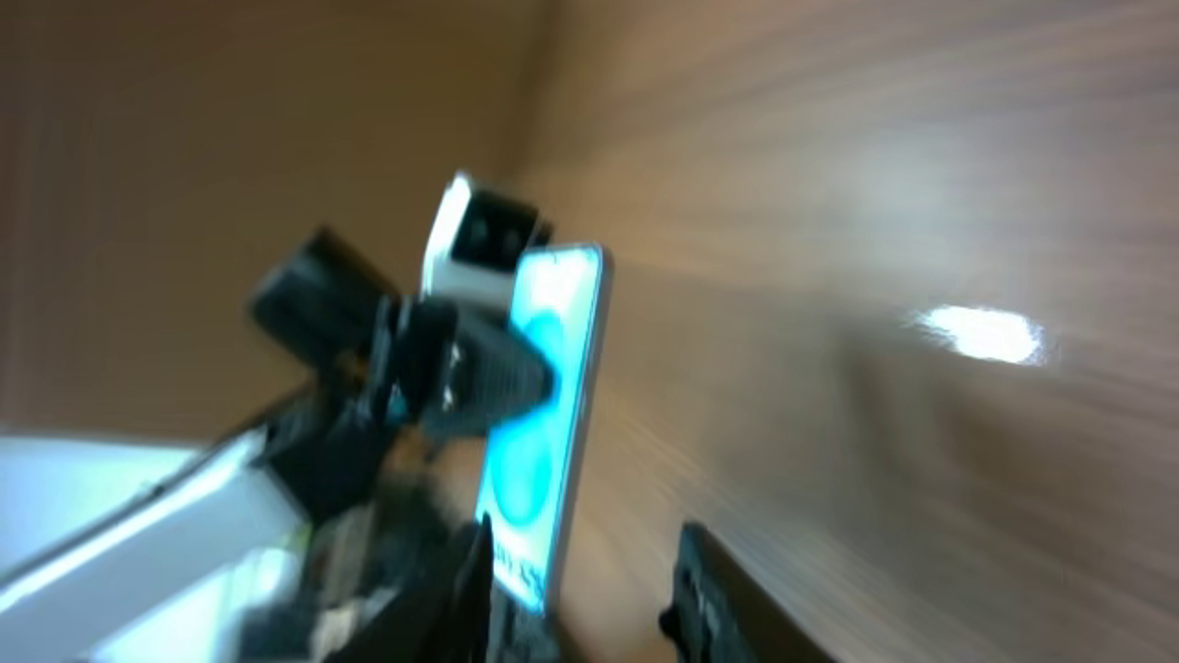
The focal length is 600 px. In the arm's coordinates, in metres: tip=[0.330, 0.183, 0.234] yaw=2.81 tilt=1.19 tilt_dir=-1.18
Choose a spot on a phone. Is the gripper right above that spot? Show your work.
Phone: pixel (562, 273)
Spot straight below the gripper: (1169, 547)
Gap right in the image ≈ -0.113 m
Gap up in the image ≈ 0.107 m
Image right, in the arm's axes = (cos(yaw), sin(yaw)) = (cos(2.81), sin(2.81)) = (-0.946, 0.326)
Image up, in the arm's axes = (-sin(yaw), cos(yaw)) = (-0.326, -0.946)
Move = gap right × image right + gap up × image up = -0.113 × (-0.946, 0.326) + 0.107 × (-0.326, -0.946) = (0.072, -0.138) m
Goal = tip + move = (0.330, 0.183) + (0.072, -0.138) = (0.402, 0.045) m
Length of the move = √(0.072² + (-0.138)²) = 0.156 m
Lined up (within 0.02 m)? 0.156 ≥ 0.02, so no
